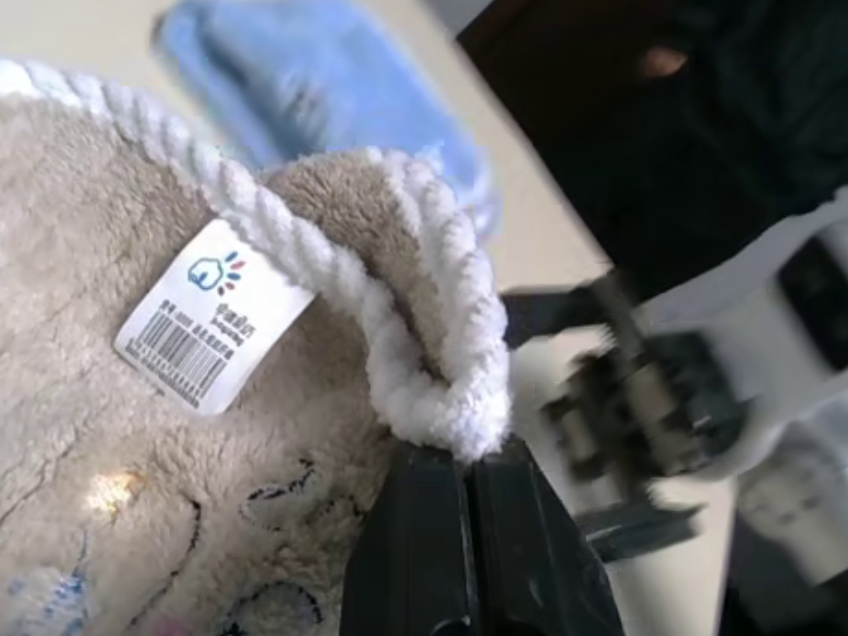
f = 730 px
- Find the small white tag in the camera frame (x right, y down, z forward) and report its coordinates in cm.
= (-3.2, -0.9, 13.9)
